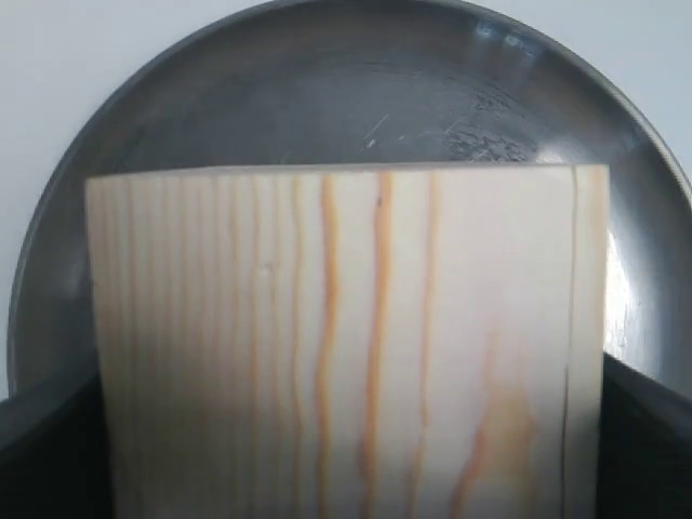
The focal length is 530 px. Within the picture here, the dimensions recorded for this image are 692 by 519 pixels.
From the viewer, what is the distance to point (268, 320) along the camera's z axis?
0.231ft

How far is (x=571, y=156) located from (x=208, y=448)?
0.596 feet

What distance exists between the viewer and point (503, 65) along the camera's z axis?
20.8cm

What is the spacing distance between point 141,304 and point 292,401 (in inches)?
1.01

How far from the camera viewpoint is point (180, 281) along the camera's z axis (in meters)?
0.073

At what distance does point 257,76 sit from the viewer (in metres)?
0.216

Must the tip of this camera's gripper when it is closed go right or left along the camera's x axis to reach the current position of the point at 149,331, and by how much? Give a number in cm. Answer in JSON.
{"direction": "left", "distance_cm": 2.9}

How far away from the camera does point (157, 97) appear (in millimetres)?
216

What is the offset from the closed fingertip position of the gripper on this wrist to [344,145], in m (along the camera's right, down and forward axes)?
(-0.002, -0.071, 0.094)

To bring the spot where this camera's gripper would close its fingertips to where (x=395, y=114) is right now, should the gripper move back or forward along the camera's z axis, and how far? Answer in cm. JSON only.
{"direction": "forward", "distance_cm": 9.3}

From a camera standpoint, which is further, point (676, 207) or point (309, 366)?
point (676, 207)

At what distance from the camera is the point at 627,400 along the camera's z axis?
79 millimetres

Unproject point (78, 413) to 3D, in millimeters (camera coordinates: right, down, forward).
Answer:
(-38, 25, 76)

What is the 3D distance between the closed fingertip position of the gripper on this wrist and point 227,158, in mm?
127

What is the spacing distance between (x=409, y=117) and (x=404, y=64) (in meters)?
0.021

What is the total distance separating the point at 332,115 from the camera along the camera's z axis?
21.5cm

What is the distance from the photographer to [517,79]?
0.685 ft

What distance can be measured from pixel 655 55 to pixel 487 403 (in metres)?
0.199

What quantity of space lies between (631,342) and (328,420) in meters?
0.172

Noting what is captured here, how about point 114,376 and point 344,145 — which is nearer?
point 114,376

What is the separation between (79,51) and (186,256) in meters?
0.195

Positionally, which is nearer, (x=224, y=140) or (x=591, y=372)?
(x=591, y=372)

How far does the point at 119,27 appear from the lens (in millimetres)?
225

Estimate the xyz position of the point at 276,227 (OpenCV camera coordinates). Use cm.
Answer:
(-0.9, -0.1, 6.9)

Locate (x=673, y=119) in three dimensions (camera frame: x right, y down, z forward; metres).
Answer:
(0.129, -0.047, 0.211)
